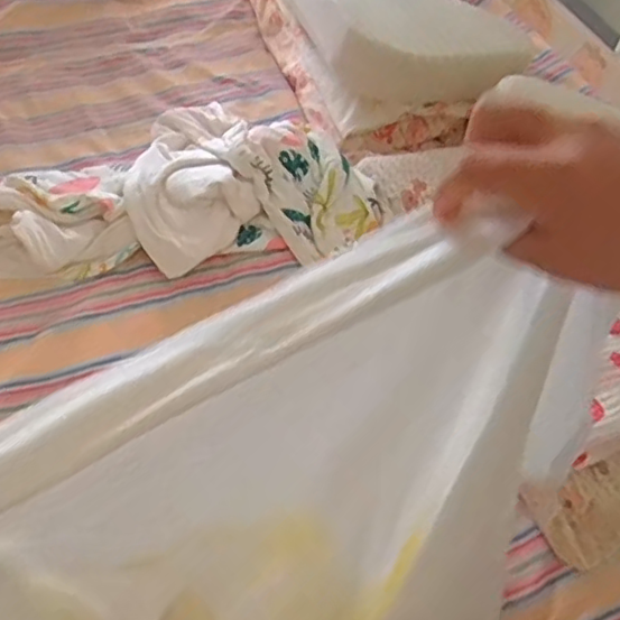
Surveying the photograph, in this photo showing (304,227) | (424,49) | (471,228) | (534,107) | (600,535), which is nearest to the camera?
(534,107)

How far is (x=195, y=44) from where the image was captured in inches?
58.77

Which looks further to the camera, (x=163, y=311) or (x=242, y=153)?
(x=242, y=153)

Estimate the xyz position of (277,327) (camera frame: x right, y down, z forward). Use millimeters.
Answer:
(-15, 8, 311)

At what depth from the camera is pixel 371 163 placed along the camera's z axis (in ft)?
3.93

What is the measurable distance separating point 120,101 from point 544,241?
1240mm

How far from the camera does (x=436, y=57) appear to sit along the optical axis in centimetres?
122.6

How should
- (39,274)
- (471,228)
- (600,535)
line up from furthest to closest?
(39,274)
(600,535)
(471,228)

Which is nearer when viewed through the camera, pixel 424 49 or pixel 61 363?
pixel 61 363

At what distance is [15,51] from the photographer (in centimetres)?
142.5

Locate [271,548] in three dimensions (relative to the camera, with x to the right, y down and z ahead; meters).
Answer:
(-0.033, 0.202, 0.601)

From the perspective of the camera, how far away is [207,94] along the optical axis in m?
1.39

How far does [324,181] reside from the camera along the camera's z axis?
118.8 centimetres

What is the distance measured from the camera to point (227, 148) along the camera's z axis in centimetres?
121.4

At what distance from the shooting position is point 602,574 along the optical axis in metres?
0.95

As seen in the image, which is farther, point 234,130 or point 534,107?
point 234,130

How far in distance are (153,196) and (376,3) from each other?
62.3cm

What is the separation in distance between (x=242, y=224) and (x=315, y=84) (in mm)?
407

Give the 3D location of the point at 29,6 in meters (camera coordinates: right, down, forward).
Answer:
(-0.628, -0.680, 1.478)

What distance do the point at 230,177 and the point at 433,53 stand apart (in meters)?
0.46

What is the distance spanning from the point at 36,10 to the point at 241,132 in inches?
25.74

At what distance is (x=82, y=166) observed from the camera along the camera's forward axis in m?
1.21

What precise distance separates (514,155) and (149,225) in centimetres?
86.9
